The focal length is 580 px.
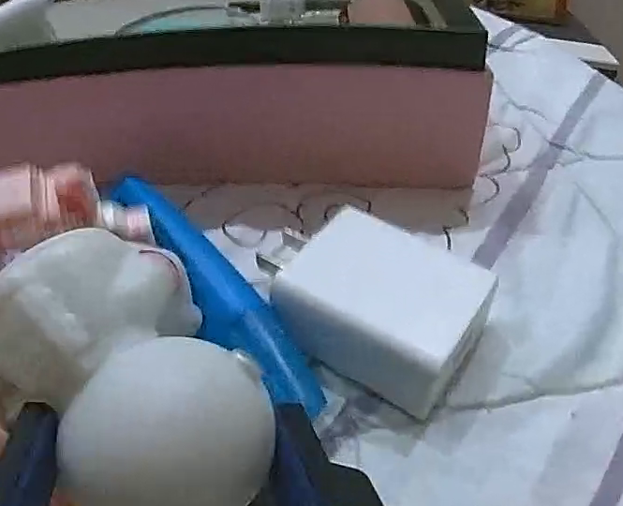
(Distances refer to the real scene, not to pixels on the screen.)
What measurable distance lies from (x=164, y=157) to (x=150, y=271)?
9.0 cm

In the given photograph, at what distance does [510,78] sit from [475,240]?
120mm

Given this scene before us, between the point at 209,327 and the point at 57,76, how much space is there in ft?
0.338

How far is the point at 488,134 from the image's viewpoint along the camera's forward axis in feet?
0.742

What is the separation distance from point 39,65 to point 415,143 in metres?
0.128

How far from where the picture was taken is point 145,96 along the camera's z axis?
0.179 metres

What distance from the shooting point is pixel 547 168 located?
21.1 centimetres

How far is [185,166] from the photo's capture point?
0.198 metres

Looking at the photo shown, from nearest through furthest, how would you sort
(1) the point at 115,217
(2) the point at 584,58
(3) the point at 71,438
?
1. (3) the point at 71,438
2. (1) the point at 115,217
3. (2) the point at 584,58

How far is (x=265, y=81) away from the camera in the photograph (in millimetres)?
176

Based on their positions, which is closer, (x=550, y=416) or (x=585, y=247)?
(x=550, y=416)

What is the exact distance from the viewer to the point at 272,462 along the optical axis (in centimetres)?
11.0

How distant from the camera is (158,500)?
93mm

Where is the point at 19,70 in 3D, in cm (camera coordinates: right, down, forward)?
(-9.5, -6.3, 17.0)

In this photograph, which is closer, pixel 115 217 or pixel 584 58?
pixel 115 217

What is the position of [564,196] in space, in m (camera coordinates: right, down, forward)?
(0.095, -0.021, 0.199)

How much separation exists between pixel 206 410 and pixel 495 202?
13.6 cm

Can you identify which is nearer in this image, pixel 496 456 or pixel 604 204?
pixel 496 456

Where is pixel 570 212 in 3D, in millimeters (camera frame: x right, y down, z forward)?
(94, -15, 193)

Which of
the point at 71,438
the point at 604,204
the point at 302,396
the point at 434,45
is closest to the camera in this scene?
the point at 71,438

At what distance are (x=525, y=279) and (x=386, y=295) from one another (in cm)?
5.6

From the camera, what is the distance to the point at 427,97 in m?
0.180

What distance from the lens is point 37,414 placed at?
0.322 feet
